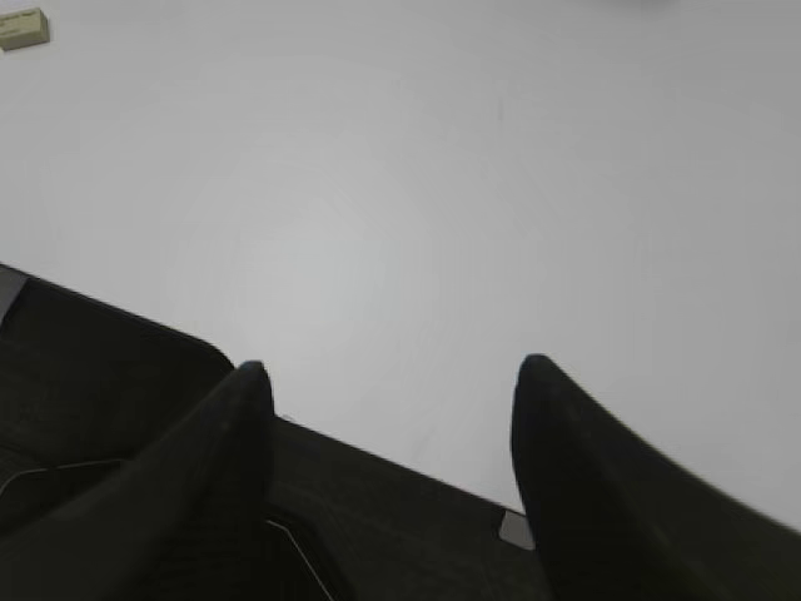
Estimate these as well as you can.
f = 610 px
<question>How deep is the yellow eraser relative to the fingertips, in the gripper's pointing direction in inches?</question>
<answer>~13.6 inches</answer>
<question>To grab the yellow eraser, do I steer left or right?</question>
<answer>Left</answer>
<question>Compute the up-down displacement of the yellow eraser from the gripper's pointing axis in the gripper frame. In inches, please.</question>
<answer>Up by 2.1 inches</answer>
